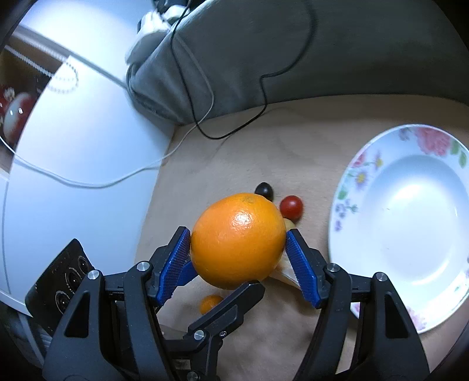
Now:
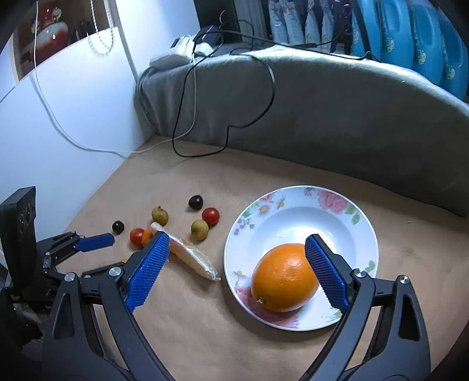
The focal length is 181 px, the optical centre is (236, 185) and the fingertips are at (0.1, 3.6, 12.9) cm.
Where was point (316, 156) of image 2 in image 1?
[383, 78]
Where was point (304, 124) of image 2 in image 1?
[359, 40]
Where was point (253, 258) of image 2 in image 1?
[366, 251]
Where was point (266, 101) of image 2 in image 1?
[301, 26]
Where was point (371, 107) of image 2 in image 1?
out of view
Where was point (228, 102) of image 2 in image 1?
[242, 49]
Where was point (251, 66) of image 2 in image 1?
out of view
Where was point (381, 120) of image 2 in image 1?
out of view
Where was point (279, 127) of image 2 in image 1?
[327, 53]
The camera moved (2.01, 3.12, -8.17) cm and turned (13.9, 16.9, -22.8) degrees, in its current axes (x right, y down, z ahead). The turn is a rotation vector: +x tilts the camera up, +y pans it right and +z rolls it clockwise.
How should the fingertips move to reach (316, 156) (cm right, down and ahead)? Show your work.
Same point in image 1: (383, 78)
Lens distortion: too large to triangulate
Depth by eye ≈ 28.0 cm
Right of the camera ≈ 13.4 cm
Down from the camera ≈ -4.9 cm
Offset = (right, down, depth) - fingertips = (13.4, -4.9, 28.0) - (0.1, 3.6, 12.9) = (13.3, -8.5, 15.1) cm
If I closed now, would that point be between the fingertips? no
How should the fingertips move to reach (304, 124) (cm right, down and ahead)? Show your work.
Same point in image 1: (359, 40)
Lens distortion: too large to triangulate
Depth by eye ≈ 25.2 cm
Right of the camera ≈ 10.5 cm
Down from the camera ≈ -9.3 cm
Offset = (right, down, depth) - fingertips = (10.5, -9.3, 25.2) - (0.1, 3.6, 12.9) = (10.4, -12.9, 12.3) cm
If I closed now, would that point be between the fingertips? no
